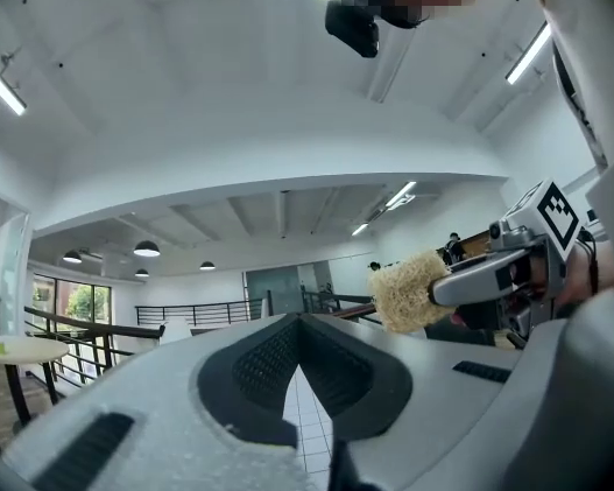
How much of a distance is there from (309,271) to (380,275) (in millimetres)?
6344

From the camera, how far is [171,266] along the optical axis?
533.4 cm

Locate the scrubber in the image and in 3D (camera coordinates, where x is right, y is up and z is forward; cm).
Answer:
(408, 287), at (9.7, -4.1, 15.7)

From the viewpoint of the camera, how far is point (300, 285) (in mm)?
6355

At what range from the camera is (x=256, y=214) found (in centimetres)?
491.9

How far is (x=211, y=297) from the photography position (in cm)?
559.8

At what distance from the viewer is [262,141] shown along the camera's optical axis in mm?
1540

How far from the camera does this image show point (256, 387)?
69 mm

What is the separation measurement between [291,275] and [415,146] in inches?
215.23

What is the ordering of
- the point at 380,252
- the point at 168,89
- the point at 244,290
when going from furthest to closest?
the point at 380,252, the point at 244,290, the point at 168,89

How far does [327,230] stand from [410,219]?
2.968 m

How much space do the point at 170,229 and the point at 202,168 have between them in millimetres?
4312

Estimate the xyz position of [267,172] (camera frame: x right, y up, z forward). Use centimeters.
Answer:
(-35.4, 65.9, 147.1)

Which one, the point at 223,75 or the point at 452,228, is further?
the point at 452,228

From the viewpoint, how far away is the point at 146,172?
1296 millimetres

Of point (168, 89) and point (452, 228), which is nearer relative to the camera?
point (168, 89)

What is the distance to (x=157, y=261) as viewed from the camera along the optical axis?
17.111 ft

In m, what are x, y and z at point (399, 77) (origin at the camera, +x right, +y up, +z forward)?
(1.296, 2.220, 1.628)
